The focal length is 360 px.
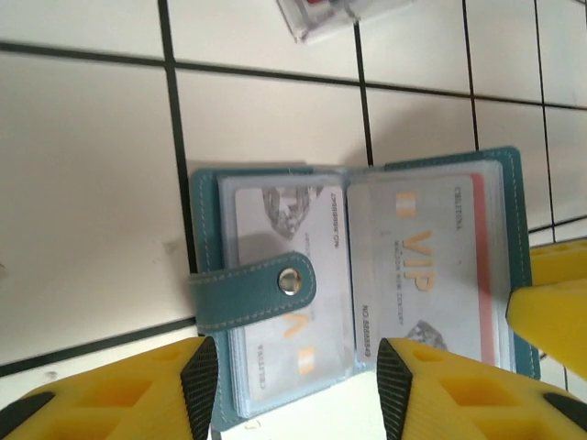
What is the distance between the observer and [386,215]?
0.17m

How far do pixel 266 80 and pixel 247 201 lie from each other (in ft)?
0.19

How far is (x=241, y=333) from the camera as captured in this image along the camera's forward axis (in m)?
0.15

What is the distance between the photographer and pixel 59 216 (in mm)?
120

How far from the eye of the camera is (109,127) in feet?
0.42

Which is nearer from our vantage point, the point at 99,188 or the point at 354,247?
the point at 99,188

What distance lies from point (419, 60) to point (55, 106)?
0.629 feet

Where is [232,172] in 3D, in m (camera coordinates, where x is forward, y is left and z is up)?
(0.148, 0.024, 0.020)

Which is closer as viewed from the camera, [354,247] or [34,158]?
[34,158]

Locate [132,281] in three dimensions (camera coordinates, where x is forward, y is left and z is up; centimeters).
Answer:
(13.1, 5.8, -2.2)

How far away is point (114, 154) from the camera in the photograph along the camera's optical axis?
0.422 feet

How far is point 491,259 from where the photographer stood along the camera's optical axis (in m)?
0.14

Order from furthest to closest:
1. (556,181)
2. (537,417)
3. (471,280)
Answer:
(556,181) → (471,280) → (537,417)

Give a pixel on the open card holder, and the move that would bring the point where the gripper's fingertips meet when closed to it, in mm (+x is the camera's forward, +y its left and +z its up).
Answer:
[367, 275], offset (78, -34, 9)

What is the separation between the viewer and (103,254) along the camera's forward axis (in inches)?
4.97

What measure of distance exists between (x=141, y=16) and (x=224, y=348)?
131 mm

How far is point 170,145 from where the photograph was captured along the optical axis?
0.456 ft

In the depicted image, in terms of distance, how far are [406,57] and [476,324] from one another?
0.15 m
